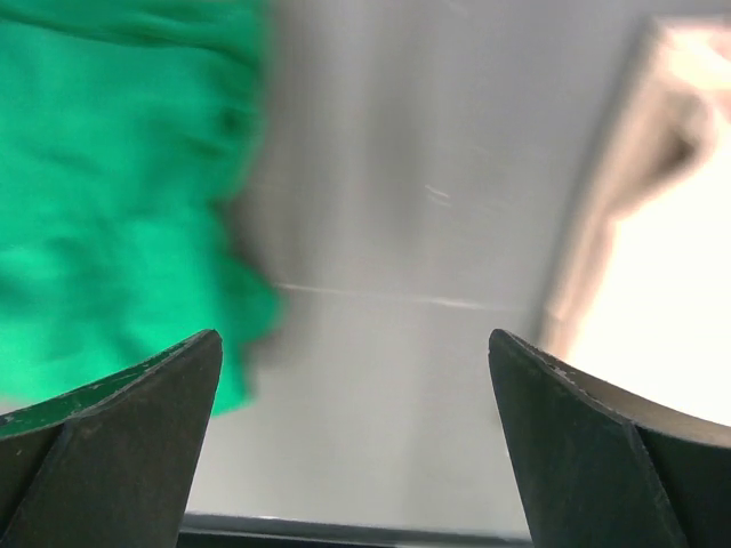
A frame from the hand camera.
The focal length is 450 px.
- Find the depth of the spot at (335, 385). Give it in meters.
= 0.275
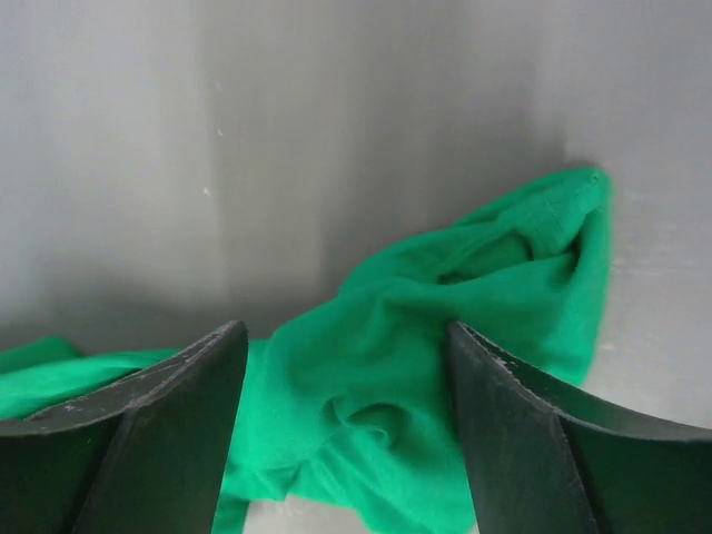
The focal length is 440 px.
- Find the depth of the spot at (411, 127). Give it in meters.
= 0.168
